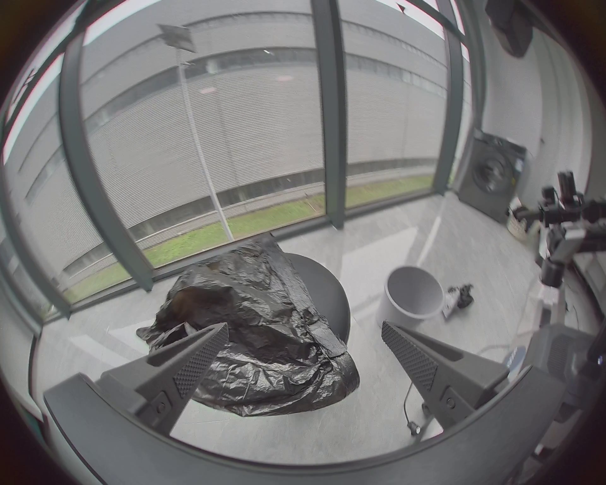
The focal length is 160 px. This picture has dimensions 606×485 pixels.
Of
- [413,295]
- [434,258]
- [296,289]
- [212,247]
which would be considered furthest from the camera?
[212,247]

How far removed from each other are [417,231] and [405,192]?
2.054ft

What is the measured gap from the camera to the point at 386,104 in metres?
0.85

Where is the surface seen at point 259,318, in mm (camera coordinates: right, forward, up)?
(-60, 210, -104)

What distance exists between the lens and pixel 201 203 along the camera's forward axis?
2.920 ft

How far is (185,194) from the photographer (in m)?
0.81

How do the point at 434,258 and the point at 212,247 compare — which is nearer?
the point at 434,258

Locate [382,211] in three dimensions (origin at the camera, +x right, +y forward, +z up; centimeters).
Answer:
(69.0, 133.0, 27.4)

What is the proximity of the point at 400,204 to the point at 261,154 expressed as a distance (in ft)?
4.24

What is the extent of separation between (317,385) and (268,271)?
0.22 metres

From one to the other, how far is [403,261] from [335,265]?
1.373ft

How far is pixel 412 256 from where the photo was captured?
2.975 feet

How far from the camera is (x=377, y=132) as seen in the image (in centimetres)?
97.9

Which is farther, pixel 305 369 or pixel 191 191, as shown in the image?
pixel 191 191

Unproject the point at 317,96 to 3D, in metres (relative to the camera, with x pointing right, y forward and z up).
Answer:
(0.084, 0.742, 0.845)

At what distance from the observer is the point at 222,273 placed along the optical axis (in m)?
0.26

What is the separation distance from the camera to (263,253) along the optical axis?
1.143 feet

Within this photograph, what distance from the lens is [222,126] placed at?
685 mm

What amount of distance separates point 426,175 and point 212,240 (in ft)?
7.03

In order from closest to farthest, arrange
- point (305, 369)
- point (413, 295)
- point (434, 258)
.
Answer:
point (305, 369)
point (413, 295)
point (434, 258)

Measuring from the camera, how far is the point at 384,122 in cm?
94.2

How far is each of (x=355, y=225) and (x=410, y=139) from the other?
0.92 m

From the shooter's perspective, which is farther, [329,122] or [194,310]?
[329,122]
